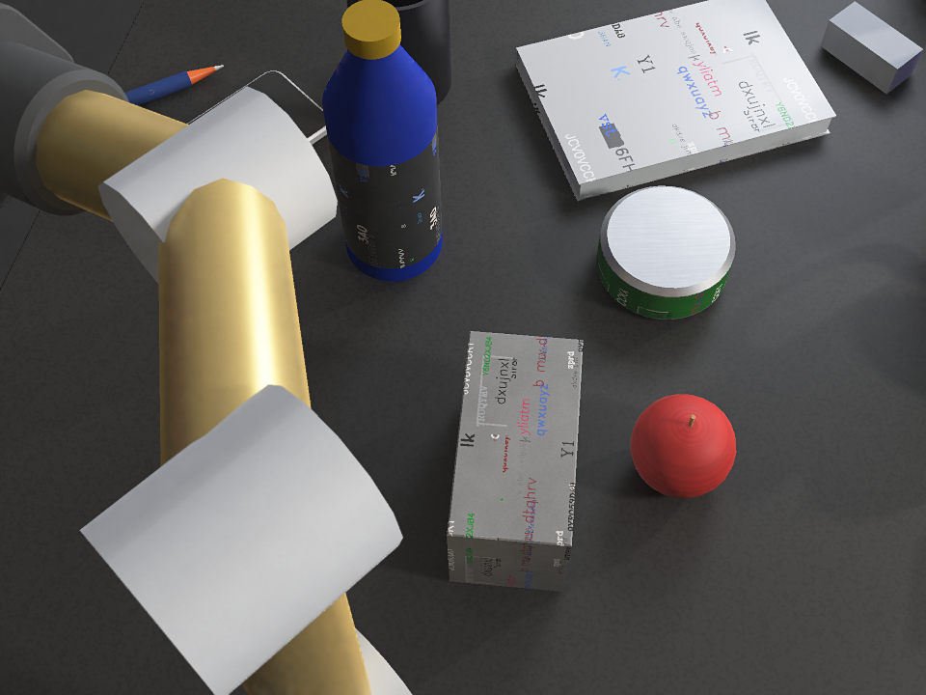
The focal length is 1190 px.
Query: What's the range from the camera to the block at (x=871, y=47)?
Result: 33.0in.
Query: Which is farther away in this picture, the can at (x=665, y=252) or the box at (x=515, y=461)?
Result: The can.
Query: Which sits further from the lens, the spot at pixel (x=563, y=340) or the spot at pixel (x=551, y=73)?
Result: The spot at pixel (x=551, y=73).
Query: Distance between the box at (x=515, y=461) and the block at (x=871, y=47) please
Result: 16.9in.
